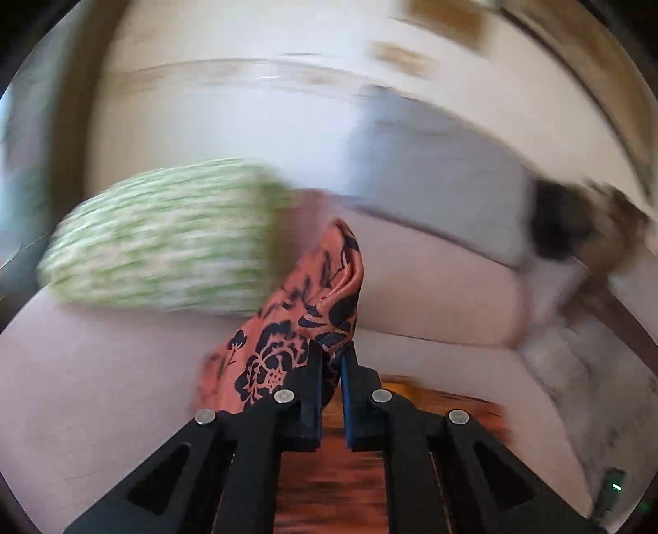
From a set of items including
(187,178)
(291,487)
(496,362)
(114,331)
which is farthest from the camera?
(496,362)

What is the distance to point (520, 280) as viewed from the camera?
0.628 meters

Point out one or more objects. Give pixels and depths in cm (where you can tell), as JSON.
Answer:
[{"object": "green-and-white patterned pillow", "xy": [161, 238], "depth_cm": 32.3}, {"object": "garment", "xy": [313, 312]}]

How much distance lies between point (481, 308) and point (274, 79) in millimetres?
843

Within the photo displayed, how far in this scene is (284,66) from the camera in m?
0.513

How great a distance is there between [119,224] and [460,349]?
761mm

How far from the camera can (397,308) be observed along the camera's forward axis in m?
0.531

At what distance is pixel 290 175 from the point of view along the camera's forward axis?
672 mm

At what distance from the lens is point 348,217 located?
54.5 cm

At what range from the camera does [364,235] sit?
1.729ft

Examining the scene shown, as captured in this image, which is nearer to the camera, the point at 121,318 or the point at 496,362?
the point at 121,318

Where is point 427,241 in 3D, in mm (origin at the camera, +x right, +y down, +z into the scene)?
(236, -98, 569)

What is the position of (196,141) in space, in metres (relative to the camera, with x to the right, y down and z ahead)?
(-0.399, -0.427, 0.601)

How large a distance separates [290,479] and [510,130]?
1.051m

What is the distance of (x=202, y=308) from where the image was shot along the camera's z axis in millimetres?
371

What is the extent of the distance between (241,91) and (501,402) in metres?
1.036

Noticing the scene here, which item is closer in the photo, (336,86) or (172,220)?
(172,220)

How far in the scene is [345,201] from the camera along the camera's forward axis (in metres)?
0.615
